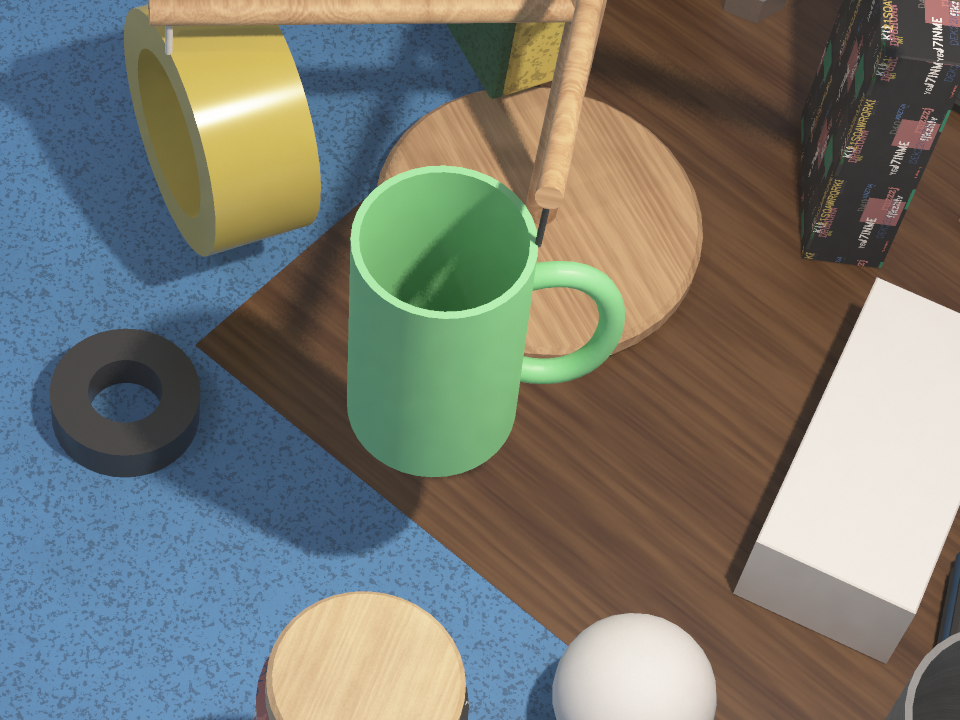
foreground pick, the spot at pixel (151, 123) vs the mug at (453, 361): mug at (453, 361)
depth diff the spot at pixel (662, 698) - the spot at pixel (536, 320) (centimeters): -14.9
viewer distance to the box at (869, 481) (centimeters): 101.2
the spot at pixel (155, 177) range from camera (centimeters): 107.9
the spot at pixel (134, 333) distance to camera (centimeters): 104.7
